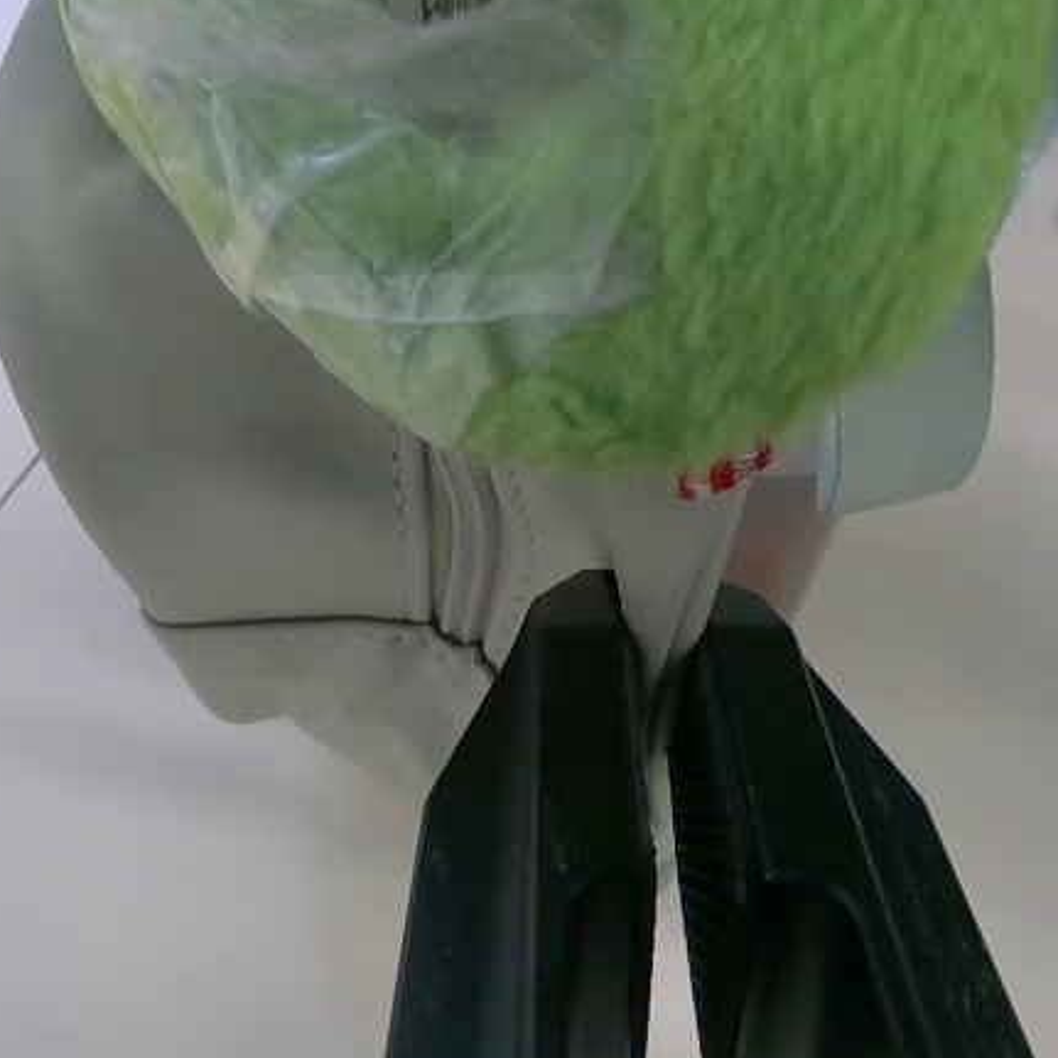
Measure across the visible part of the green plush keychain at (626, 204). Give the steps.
Real span ≈ 5.3 cm
Endpoints: (175, 204), (1005, 204)
Apparent span = 1005 − 175 = 830 px
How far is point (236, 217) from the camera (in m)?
0.06
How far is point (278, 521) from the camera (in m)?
0.12
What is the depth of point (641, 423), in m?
0.06
